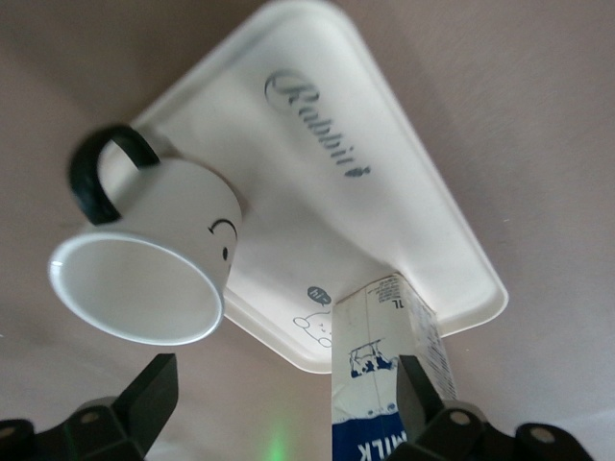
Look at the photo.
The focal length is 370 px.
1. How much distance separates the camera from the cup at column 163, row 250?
0.185 m
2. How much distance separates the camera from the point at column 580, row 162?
0.243 m
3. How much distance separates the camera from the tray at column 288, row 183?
0.259 m
